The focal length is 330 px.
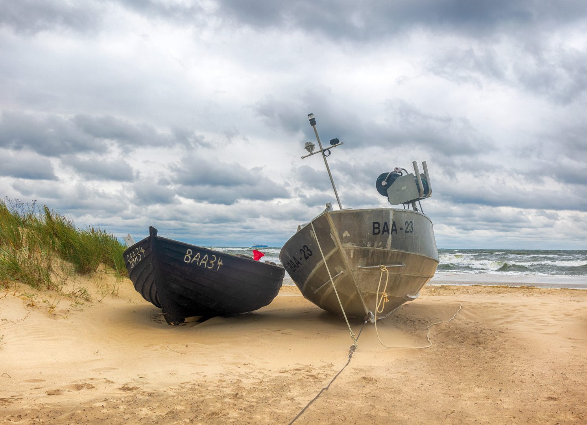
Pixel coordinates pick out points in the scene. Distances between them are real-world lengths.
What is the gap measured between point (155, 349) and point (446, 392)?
11.0 ft

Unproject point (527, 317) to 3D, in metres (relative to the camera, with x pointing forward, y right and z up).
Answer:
(6.58, 4.67, -2.10)

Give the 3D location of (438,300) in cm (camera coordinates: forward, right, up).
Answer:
(886, 392, -238)

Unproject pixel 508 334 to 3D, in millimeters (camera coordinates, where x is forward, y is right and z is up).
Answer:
(5512, 3603, -2041)

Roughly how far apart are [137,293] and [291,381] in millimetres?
6474

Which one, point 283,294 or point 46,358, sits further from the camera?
point 283,294

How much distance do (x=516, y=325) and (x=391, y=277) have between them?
2833 mm

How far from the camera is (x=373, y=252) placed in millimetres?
5090

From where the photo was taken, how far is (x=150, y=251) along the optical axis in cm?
529

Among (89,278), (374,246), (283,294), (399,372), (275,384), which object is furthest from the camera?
(283,294)

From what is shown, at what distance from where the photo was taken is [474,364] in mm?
4066

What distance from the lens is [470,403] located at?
279 centimetres

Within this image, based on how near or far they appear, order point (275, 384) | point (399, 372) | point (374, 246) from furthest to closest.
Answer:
1. point (374, 246)
2. point (399, 372)
3. point (275, 384)

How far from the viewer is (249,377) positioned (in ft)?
10.8

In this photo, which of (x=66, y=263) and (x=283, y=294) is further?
(x=283, y=294)

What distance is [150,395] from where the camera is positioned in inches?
107

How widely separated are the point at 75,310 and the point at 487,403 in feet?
20.0

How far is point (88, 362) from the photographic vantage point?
3.51 metres

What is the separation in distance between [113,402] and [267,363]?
1.75m

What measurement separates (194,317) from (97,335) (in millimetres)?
2027

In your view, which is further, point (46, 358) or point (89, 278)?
point (89, 278)

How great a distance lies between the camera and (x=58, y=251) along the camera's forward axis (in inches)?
281

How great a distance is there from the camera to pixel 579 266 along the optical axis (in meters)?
18.8
